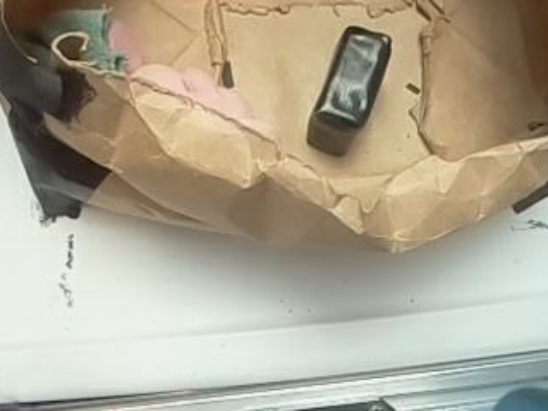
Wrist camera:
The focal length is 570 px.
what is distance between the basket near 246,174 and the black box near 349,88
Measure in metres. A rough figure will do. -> They're about 0.10 m apart.
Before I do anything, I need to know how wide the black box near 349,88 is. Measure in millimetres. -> The black box near 349,88: about 23 mm.
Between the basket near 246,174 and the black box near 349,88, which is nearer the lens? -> Should be the basket.
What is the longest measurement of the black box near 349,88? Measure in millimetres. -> My estimate is 57 mm.
